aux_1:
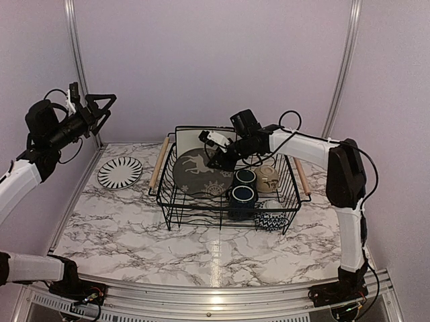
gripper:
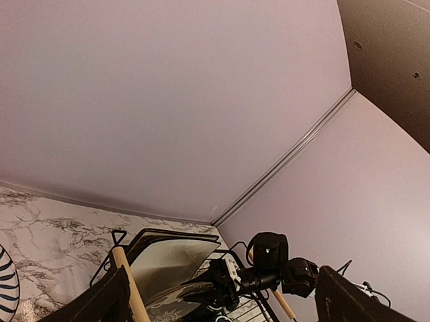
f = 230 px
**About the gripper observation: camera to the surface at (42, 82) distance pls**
31.5 cm

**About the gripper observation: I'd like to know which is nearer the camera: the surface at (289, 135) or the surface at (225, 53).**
the surface at (225, 53)

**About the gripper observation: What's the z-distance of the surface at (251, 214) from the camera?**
104.2 cm

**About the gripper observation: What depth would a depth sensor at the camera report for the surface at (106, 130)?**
47.1 cm

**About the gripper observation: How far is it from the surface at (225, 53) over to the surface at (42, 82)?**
40.2 cm

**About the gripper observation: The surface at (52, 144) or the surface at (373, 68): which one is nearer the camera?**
the surface at (52, 144)

